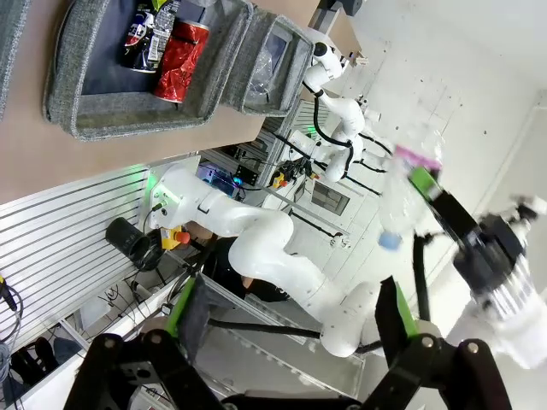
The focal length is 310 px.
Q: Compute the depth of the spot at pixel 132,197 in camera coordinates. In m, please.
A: It's roughly 0.773 m from the lens.
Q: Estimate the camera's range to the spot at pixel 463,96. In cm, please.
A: 284.4 cm or so.
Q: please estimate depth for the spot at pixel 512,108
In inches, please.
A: I'd say 104.2 in.
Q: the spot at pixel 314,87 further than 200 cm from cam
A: no
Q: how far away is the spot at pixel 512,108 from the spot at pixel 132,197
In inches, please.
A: About 147.1 in apart.
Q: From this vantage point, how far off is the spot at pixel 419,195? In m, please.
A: It's 0.364 m away.
